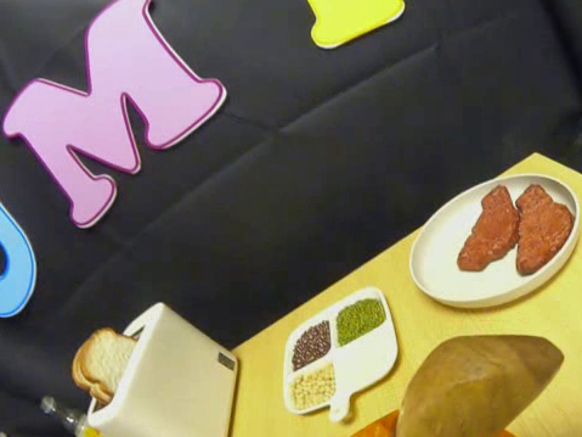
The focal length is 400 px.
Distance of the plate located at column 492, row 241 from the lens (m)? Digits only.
0.379

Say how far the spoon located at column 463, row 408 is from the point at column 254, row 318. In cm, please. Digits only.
65.8

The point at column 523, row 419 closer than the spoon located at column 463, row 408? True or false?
false

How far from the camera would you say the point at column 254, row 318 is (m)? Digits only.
0.702

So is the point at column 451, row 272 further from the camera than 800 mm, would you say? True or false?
false

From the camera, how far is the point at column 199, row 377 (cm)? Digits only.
47.4

